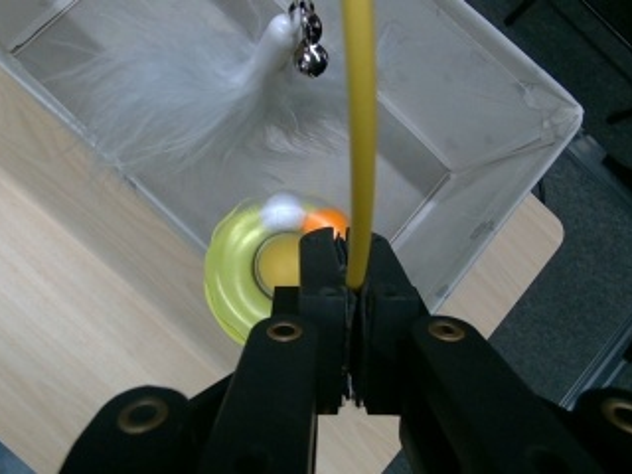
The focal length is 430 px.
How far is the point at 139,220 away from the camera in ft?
1.51

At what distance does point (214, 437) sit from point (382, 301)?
4.0 cm

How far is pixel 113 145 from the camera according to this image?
461 millimetres

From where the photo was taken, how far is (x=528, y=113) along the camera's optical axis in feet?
1.22

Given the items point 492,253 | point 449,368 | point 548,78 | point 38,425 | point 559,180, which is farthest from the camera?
point 559,180

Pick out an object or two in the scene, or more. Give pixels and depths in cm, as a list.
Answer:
- white feather (180, 83): 47.7 cm

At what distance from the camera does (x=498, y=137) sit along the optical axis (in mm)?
419

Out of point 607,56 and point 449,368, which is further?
point 607,56

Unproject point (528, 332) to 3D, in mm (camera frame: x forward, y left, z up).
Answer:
(1187, -578, -262)

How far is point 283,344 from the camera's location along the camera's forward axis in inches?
2.81

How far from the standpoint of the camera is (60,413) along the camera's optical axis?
0.43 m

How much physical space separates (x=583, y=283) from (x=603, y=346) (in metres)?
0.18

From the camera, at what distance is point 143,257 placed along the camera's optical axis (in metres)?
0.46

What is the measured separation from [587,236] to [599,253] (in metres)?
0.06

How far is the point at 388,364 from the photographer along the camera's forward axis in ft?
0.27

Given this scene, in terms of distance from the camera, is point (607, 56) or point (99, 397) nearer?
point (99, 397)

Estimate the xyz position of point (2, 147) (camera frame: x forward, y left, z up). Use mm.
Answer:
(447, 337, 97)

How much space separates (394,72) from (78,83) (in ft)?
1.14
